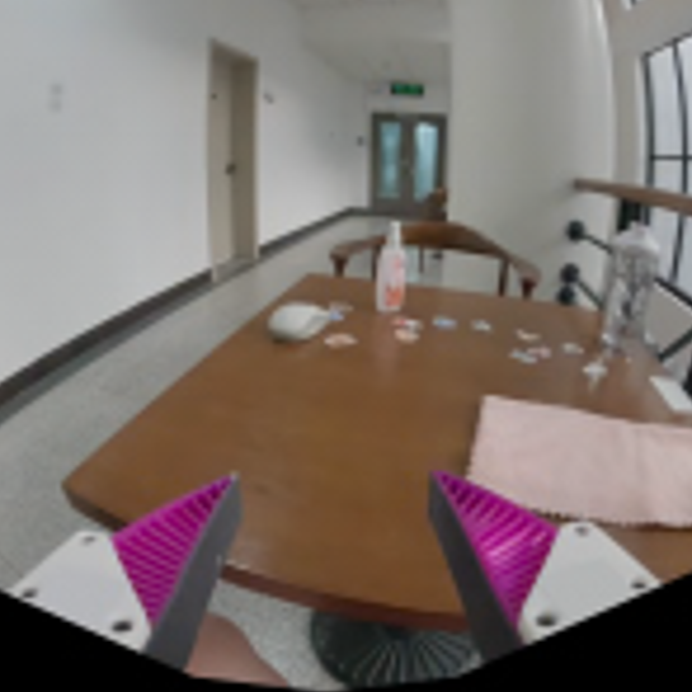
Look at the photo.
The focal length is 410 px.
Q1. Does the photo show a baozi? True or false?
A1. False

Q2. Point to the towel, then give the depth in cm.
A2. (604, 463), 33 cm

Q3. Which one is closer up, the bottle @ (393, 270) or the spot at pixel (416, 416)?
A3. The spot at pixel (416, 416)

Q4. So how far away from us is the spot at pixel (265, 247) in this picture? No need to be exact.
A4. 426 cm

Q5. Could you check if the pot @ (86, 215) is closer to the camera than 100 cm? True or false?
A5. Not found

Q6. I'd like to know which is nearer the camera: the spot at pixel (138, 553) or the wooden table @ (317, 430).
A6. The spot at pixel (138, 553)

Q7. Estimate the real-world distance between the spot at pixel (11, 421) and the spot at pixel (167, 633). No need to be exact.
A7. 196 cm

